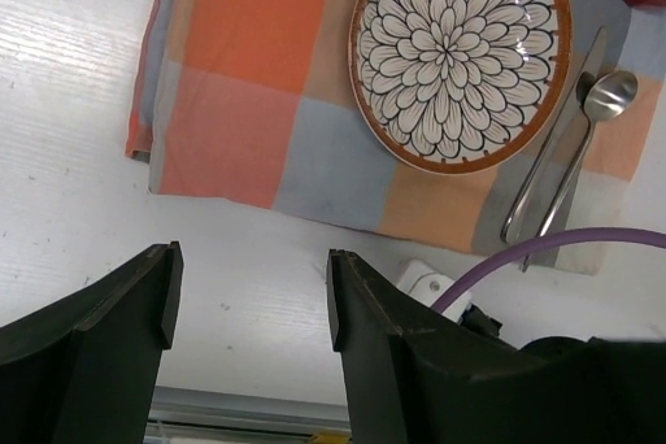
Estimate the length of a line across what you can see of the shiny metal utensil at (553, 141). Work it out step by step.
Physical size ≈ 22.2 cm
Edges: (505, 242), (607, 29)
Apparent size = √((607 - 505)² + (242 - 29)²) = 236 px
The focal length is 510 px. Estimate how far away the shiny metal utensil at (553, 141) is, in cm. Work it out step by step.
Distance = focal length · physical size / apparent size = 510 · 22.2 / 236 = 48.0 cm
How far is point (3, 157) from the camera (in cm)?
37.9
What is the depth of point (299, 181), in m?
0.431
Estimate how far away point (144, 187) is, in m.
0.410
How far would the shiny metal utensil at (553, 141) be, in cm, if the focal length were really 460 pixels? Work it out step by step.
Distance = focal length · physical size / apparent size = 460 · 22.2 / 236 = 43.3 cm
